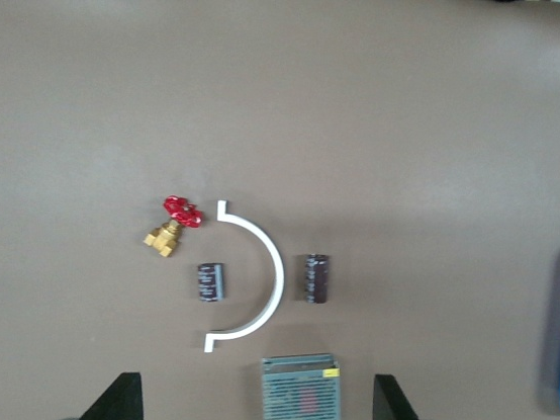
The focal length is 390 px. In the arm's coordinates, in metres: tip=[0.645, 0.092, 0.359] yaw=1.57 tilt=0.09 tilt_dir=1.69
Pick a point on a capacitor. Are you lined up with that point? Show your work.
Capacitor: at (210, 272)
Going straight down, the gripper lands at: (249, 273)
Offset right in the picture ≈ -0.049 m
Offset up in the picture ≈ 0.007 m
Picture right, in the arm's axes = (cos(yaw), sin(yaw)) = (cos(1.57), sin(1.57)) = (0.001, 1.000)
Picture up, in the arm's axes = (-sin(yaw), cos(yaw)) = (-1.000, 0.001)
Move = offset right · picture right + offset up · picture up = -0.049 · (0.001, 1.000) + 0.007 · (-1.000, 0.001) = (-0.007, -0.049) m
Goal = tip + move = (0.645, 0.092) + (-0.007, -0.049) = (0.638, 0.043) m
Length of the move = √((-0.007)² + (-0.049)²) = 0.049 m
Lined up (within 0.02 m)? 0.049 ≥ 0.02, so no
